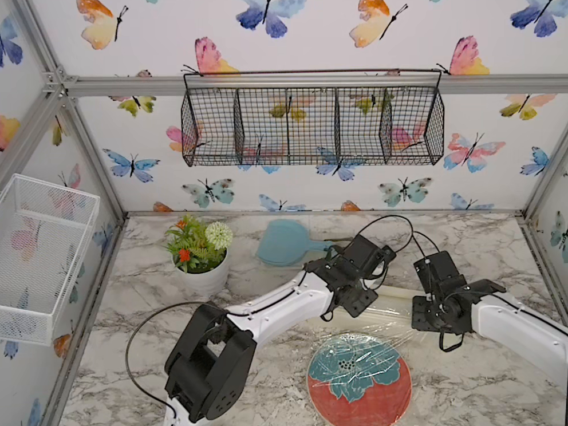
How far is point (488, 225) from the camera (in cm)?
120.6
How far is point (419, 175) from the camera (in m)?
1.184
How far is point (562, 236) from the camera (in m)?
1.129
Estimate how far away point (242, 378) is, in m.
0.553
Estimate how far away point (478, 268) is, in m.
1.117
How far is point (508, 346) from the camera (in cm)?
59.2
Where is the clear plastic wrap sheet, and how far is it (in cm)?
(357, 383), 90.3 cm
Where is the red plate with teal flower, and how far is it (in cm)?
(358, 385), 90.3 cm
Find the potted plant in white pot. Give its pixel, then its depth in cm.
(198, 250), 94.1 cm
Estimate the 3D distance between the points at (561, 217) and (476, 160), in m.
0.271
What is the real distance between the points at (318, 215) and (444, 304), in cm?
62.2
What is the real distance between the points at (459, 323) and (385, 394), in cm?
28.8
